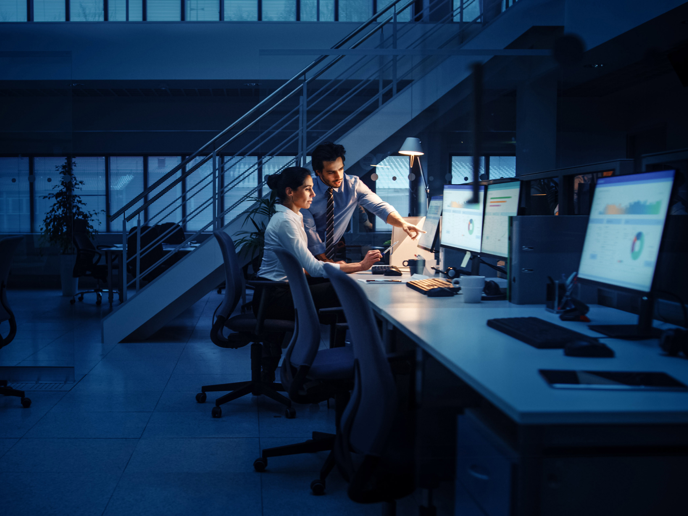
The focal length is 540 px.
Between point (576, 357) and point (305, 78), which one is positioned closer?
point (576, 357)

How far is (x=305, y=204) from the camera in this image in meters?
3.07

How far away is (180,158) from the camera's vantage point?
9.60m

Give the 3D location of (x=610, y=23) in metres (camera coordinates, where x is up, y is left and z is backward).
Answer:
(2.09, -2.37, -4.84)

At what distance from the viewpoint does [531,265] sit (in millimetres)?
2085

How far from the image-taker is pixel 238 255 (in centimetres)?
489

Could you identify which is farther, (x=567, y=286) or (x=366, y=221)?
(x=366, y=221)

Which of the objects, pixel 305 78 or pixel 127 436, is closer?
pixel 127 436

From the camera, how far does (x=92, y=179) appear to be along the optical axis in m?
9.48

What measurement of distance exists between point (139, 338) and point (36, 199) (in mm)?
1723

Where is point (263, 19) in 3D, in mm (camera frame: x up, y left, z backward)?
(3488, 1173, -7904)

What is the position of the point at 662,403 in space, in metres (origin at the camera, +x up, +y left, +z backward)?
(-0.27, -0.58, -1.00)

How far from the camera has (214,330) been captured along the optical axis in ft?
9.85

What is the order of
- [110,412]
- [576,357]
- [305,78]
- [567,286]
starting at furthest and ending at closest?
[305,78], [110,412], [567,286], [576,357]

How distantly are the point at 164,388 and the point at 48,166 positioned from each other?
5.55 ft

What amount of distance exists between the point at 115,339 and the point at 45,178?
1724mm

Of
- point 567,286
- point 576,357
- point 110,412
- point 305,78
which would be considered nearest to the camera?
point 576,357

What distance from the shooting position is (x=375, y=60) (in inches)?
203

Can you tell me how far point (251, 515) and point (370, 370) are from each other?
91cm

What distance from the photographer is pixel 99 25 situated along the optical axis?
7.53 meters

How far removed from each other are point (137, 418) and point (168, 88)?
6631 millimetres

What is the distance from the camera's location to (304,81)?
4965mm

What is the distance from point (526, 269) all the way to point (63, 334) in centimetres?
336
